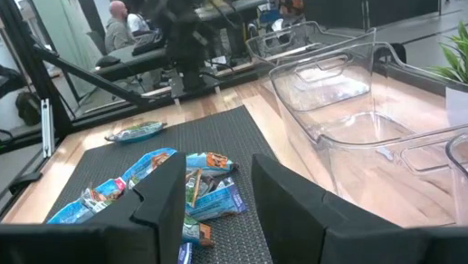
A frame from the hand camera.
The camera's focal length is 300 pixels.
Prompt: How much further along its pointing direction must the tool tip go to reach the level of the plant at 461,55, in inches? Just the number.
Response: 8.6

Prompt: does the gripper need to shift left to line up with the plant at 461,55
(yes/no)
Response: no

